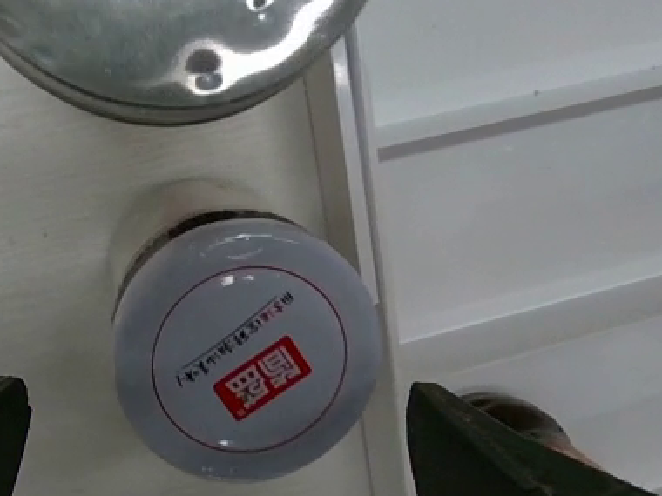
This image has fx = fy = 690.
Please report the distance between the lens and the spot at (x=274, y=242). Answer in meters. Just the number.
0.145

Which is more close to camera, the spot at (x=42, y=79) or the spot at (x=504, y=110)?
spot at (x=42, y=79)

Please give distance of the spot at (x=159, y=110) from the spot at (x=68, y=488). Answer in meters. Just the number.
0.201

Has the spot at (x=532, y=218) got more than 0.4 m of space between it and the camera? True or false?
False

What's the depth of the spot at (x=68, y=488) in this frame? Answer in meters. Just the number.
0.238

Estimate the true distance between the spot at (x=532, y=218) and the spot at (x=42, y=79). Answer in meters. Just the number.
0.212

